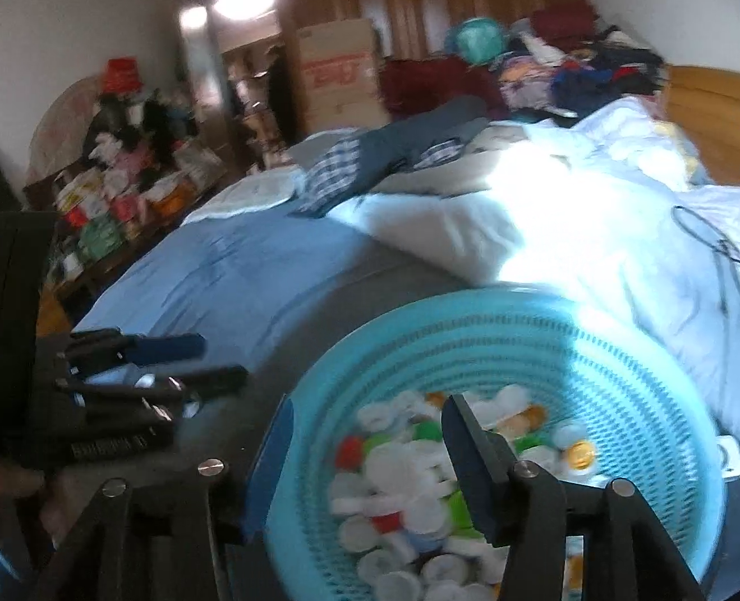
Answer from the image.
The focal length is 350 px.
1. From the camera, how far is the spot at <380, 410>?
31.1 cm.
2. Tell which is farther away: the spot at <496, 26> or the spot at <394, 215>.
The spot at <496, 26>.
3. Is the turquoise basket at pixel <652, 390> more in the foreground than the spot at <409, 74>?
Yep.
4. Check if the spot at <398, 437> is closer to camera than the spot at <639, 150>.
Yep.
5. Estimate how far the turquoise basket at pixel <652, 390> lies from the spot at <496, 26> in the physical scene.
185.4 cm.
